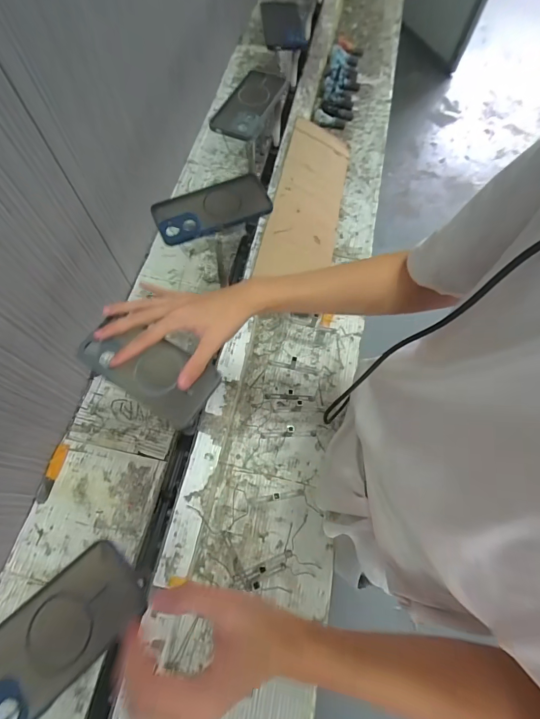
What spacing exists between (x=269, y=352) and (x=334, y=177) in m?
0.559

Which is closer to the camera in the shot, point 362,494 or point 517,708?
point 517,708

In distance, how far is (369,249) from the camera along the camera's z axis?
91.7 centimetres

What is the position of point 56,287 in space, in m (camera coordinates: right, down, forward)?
(-0.331, -0.112, 0.536)

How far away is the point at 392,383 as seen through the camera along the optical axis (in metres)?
0.391

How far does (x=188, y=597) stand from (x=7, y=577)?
1.517 ft

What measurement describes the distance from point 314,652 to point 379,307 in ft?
1.126

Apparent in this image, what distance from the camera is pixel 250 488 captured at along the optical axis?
680 millimetres

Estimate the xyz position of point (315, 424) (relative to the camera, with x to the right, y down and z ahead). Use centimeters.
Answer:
(9.0, 12.9, 73.1)

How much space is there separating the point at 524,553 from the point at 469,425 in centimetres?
8.3

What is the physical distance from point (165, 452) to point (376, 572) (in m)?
0.372

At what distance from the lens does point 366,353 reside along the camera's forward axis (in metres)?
0.828

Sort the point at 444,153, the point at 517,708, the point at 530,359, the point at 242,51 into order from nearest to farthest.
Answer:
the point at 530,359
the point at 517,708
the point at 242,51
the point at 444,153

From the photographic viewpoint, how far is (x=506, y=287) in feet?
0.795

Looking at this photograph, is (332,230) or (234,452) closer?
(234,452)

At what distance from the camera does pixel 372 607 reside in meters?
0.555

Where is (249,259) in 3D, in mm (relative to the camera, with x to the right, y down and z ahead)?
(-47, -226, 789)

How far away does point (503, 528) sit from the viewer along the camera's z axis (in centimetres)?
23.6

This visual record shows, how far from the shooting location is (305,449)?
28.00 inches

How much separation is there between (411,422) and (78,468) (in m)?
0.554

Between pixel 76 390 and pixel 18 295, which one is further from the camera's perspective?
pixel 76 390

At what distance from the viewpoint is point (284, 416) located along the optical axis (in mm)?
737

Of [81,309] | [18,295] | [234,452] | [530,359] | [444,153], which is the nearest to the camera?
[530,359]
